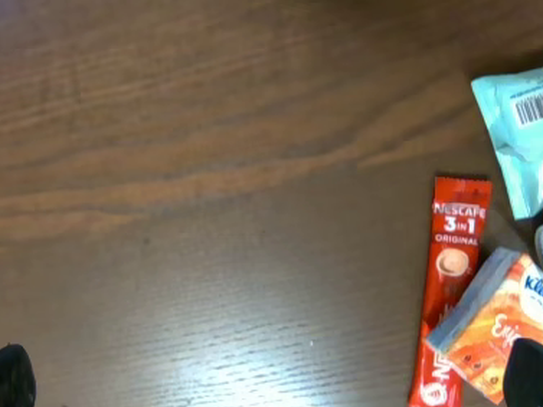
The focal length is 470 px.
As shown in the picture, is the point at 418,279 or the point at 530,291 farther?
the point at 418,279

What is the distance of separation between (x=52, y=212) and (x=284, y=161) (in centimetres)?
16.1

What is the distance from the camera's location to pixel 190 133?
0.304 metres

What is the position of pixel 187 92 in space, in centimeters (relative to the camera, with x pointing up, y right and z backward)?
(7.2, -5.4, -30.4)

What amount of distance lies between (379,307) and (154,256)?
0.493ft

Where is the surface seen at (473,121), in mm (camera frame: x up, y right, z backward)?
(51, 124, -292)

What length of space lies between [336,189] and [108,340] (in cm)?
18.4

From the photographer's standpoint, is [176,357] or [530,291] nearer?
[530,291]

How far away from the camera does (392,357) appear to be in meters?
0.300

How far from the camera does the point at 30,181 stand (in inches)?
12.33

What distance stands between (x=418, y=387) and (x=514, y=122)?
0.559 feet

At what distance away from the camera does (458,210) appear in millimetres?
285

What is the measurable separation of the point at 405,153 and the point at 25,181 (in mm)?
253

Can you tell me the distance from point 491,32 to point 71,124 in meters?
0.274

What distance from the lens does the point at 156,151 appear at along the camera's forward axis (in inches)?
12.07

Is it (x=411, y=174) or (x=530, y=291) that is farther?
(x=411, y=174)

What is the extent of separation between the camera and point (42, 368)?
317 millimetres

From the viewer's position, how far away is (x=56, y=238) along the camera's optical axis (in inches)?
12.33

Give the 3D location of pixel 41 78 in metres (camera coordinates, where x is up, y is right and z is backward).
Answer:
(0.084, -0.155, -0.310)

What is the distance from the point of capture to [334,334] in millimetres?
302

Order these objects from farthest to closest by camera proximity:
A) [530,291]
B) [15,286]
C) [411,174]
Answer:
1. [15,286]
2. [411,174]
3. [530,291]

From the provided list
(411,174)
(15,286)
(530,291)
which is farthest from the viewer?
(15,286)

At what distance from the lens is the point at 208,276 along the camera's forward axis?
30.7cm
